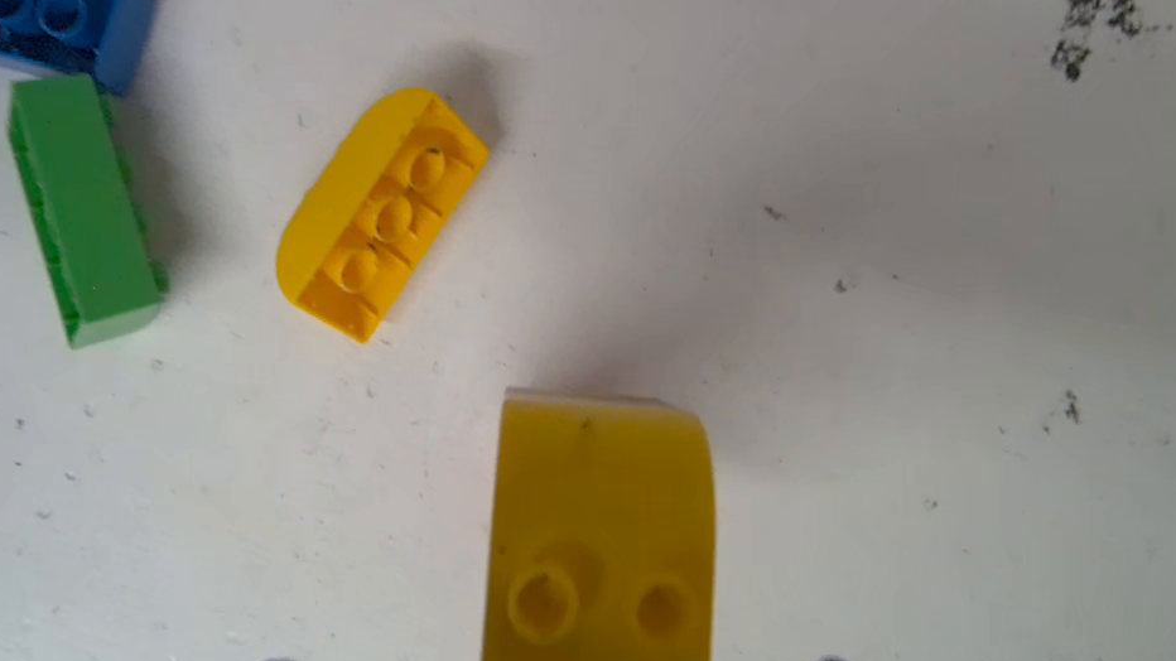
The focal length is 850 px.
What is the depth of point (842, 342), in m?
0.259
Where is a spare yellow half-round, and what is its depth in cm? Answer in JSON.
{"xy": [382, 217], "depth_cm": 23.7}
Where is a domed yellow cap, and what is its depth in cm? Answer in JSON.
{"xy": [593, 643], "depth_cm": 11.2}
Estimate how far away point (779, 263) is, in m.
0.261
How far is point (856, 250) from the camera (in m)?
0.263
